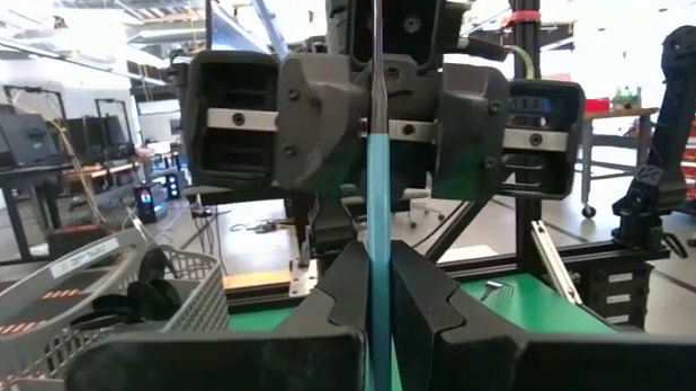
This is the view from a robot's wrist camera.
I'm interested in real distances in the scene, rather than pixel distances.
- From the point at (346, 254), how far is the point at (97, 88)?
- 5.94 metres
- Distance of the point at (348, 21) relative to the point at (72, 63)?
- 5.79 metres
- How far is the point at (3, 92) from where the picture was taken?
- 4.00 metres
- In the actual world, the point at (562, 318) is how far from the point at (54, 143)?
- 4.67 metres
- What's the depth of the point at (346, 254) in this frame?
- 0.10 metres
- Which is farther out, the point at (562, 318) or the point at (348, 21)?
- the point at (562, 318)
